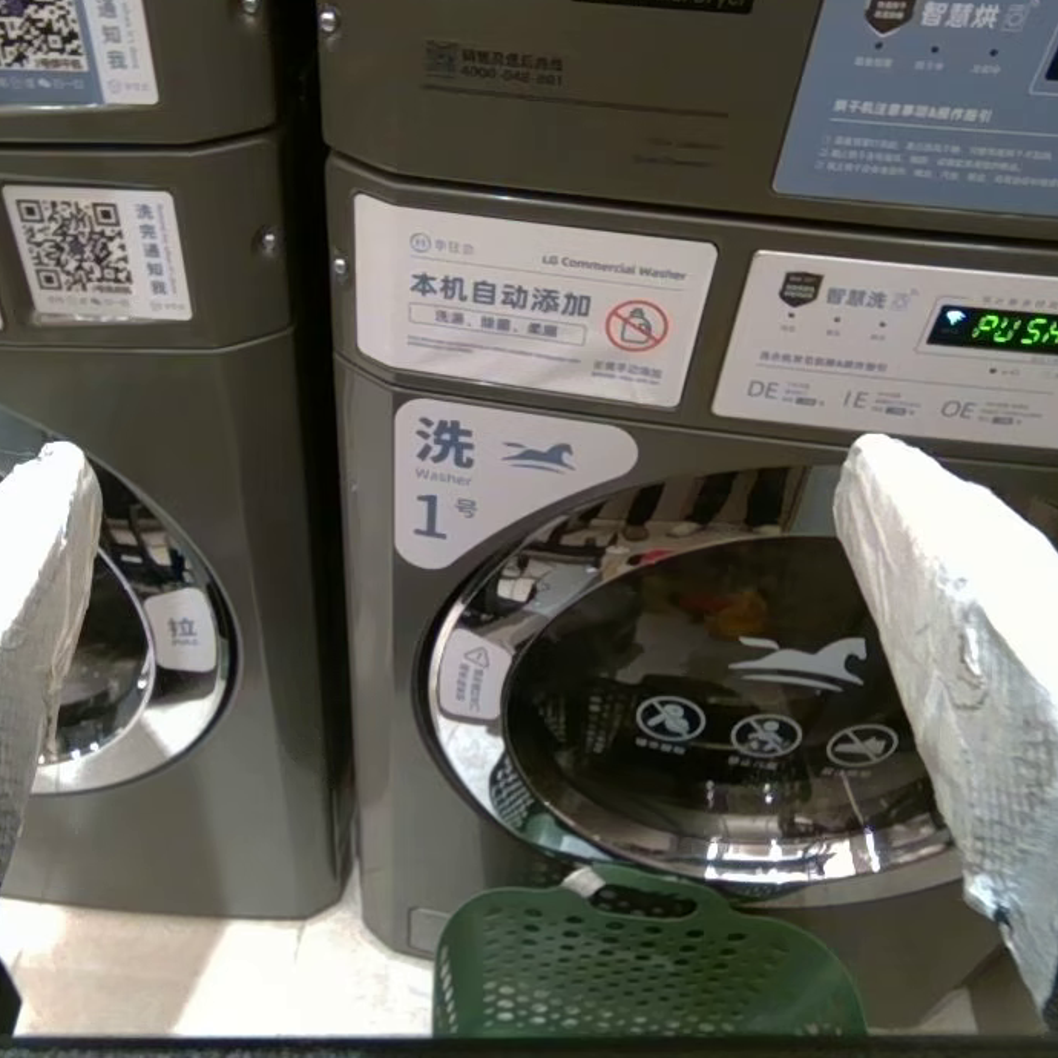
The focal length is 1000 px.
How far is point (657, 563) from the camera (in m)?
0.675
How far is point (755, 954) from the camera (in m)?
0.930
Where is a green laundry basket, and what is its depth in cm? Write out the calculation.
Position in the image: (558, 968)
Edge pixels: (438, 952), (826, 948)
Size in pixels = sqrt((826 - 438)^2 + (952 - 948)^2) = 388 px
Physical size ≈ 35.6 cm
Depth = focal length * physical size / size in pixels = 1000 * 35.6 / 388 = 91.8 cm
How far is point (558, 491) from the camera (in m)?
0.638
